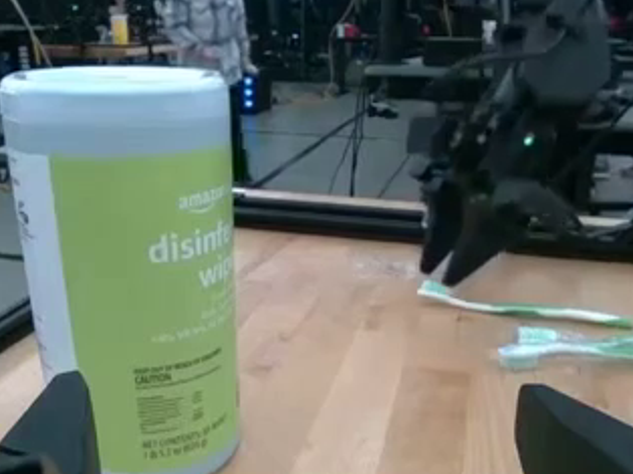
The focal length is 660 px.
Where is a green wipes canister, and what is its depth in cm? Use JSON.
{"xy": [115, 132], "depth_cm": 27.2}
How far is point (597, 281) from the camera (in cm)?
65.0
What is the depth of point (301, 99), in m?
4.92
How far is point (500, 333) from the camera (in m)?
0.54
